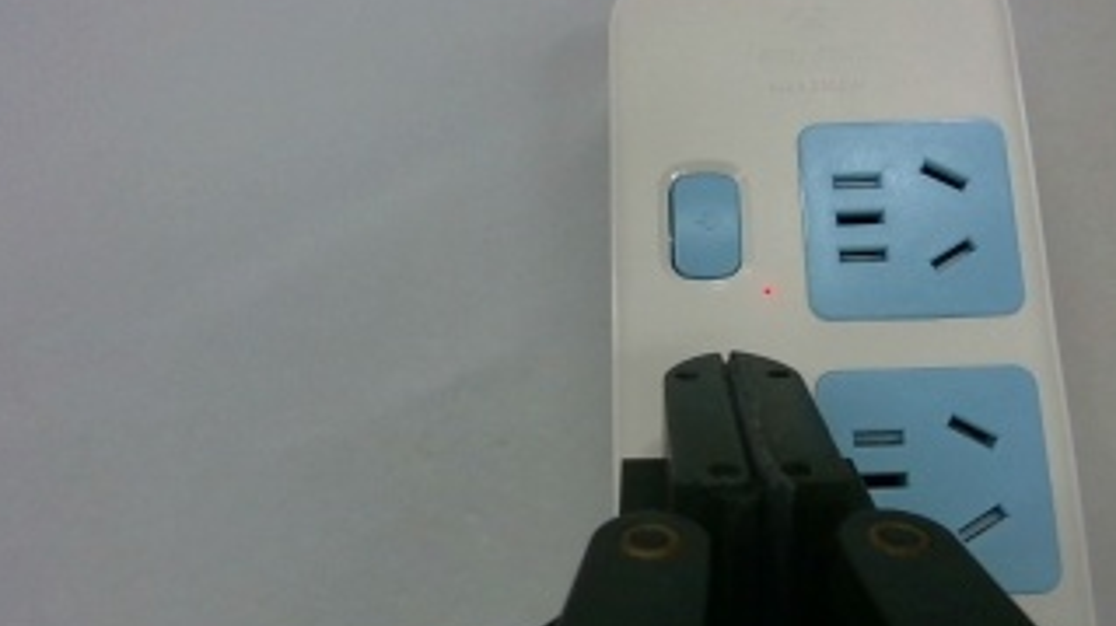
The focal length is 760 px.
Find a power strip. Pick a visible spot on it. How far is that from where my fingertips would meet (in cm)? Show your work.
Where the fingertips would meet: at (729, 414), depth ≈ 11.4 cm
Power strip: at (830, 250), depth ≈ 12.6 cm
Forward = object depth - fingertip depth = 12.6 - 11.4 = 1.2 cm
Right of the fingertips ≈ 1.8 cm
Down from the fingertips ≈ -2.6 cm
Total distance = √(forward² + right² + down²) = √(1.2² + 1.8² + (-2.6)²) = 3.4 cm
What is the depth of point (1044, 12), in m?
0.169
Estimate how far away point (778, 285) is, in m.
0.125
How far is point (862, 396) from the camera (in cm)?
12.1
